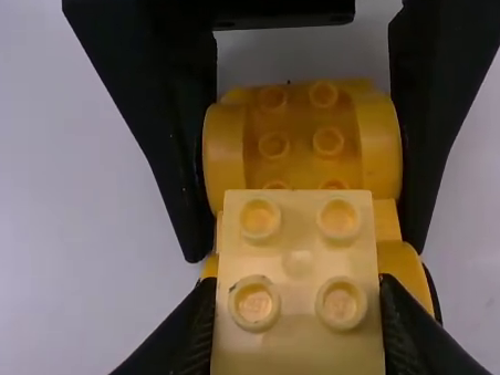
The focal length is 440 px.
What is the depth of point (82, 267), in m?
0.136
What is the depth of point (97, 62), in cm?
9.9
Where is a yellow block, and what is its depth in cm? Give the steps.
Pixel: (298, 335)
Edge pixels: (217, 295), (377, 295)
Apparent size = 377 - 217 = 160 px
Physical size ≈ 3.1 cm
Distance from the camera = focal length * physical size / apparent size = 440 * 3.1 / 160 = 8.5 cm
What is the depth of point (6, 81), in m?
0.171
